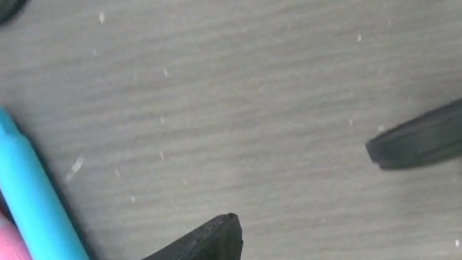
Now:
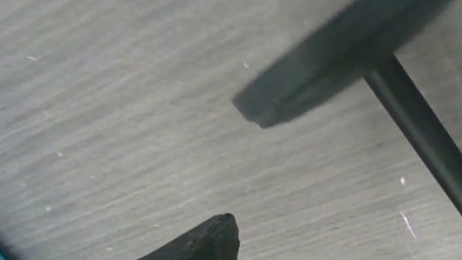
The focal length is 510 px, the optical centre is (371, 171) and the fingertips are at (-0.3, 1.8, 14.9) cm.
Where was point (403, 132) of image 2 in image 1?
out of view
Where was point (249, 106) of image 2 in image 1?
[390, 153]
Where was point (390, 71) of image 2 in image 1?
out of view
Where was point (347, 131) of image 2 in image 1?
[421, 193]
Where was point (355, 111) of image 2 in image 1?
[440, 178]
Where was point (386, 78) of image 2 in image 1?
out of view
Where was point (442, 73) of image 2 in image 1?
out of view
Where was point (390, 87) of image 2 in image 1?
out of view
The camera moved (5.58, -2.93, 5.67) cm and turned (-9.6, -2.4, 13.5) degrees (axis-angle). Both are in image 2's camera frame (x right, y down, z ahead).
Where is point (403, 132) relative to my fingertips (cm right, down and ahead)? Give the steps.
Match in image 1: out of view, so can't triangulate
Depth by eye ≈ 21.8 cm
Right of the camera = (x - centre x) * depth / focal length = (403 - 371) * 21.8 / 510 = 1.4 cm
Down from the camera = (y - centre y) * depth / focal length = (132 - 171) * 21.8 / 510 = -1.7 cm
Offset = (right, down, depth) - fingertips = (1.4, -1.7, 21.8) - (-0.3, 1.8, 14.9) = (1.7, -3.5, 6.9) cm
Between the fingers? no
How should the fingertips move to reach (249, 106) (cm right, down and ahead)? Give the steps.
Match in image 1: (390, 153)
Lens distortion: small
With the camera's turn undone = (390, 153) rotated by (9.6, 2.4, -13.5) degrees = (397, 60)
Shift in x = 397 - 249 = 148 px
Pixels from centre = 397 - 371 = 26 px
Depth = (focal length * move right - pixels from centre * move ahead) / shift = (510 * 5.58 - 26 * 5.67) / 148 = (2845.8 - 147.42) / 148 = 2698.38 / 148 = 18.2 cm
Right of the camera = (x - centre x) * depth / focal length = (249 - 371) * 18.2 / 510 = -4.4 cm
Down from the camera = (y - centre y) * depth / focal length = (106 - 171) * 18.2 / 510 = -2.3 cm
Offset = (right, down, depth) - fingertips = (-4.4, -2.3, 18.2) - (-0.3, 1.8, 14.9) = (-4.1, -4.1, 3.3) cm
Between the fingers? no
